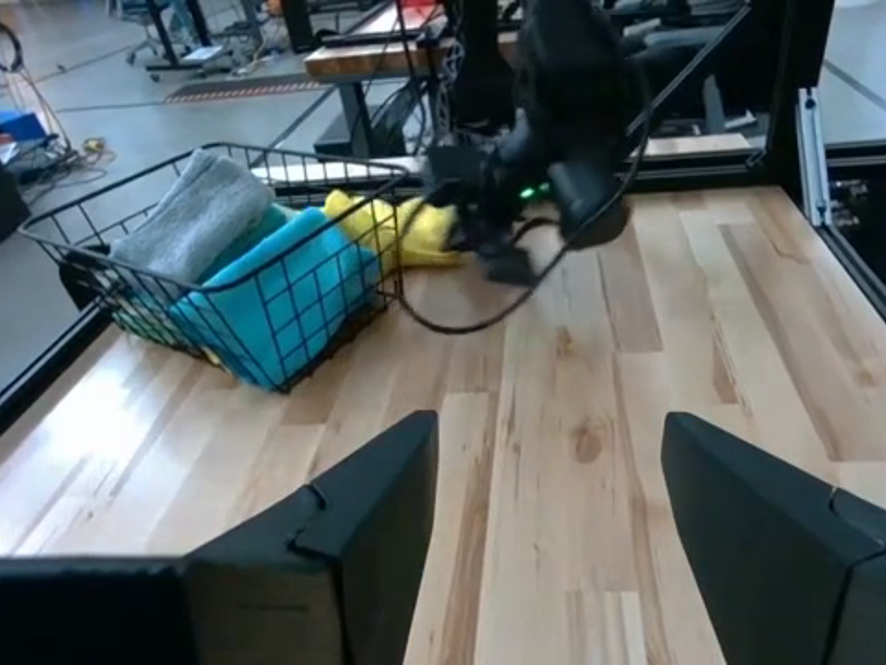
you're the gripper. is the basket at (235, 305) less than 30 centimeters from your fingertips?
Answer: no
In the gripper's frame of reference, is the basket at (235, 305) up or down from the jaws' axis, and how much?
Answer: down 7.6 centimeters
